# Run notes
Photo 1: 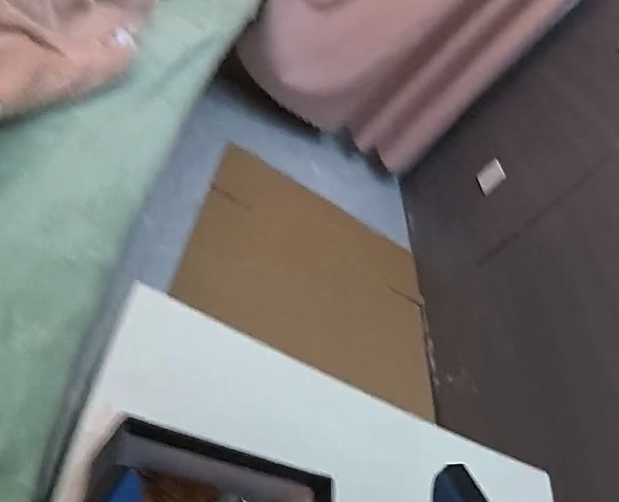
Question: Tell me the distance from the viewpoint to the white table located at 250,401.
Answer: Approximately 274 millimeters.

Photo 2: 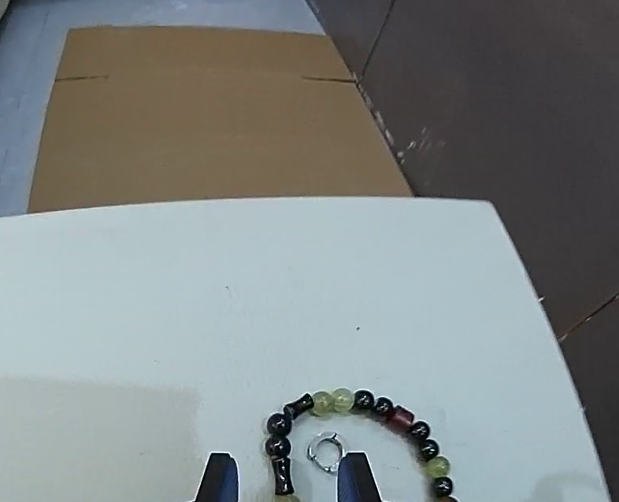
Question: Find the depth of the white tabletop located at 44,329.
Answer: About 142 millimeters.

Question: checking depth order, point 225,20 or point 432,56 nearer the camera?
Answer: Pretty sure it's point 432,56.

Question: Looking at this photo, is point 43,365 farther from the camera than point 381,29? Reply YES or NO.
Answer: NO

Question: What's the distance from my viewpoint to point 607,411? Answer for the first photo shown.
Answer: Point 607,411 sits about 698 millimeters away.

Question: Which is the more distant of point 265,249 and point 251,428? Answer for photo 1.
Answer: Point 265,249 is farther.

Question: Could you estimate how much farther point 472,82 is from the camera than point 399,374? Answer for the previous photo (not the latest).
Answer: Roughly 374 millimeters.

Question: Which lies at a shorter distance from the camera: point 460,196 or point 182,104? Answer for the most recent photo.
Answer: Point 460,196 is closer to the camera.

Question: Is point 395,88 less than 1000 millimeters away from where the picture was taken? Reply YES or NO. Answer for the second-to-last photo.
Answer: NO

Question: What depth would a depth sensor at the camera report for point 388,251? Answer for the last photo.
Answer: Approximately 197 millimeters.

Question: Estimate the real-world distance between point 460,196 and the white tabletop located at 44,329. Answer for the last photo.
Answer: About 712 millimeters.

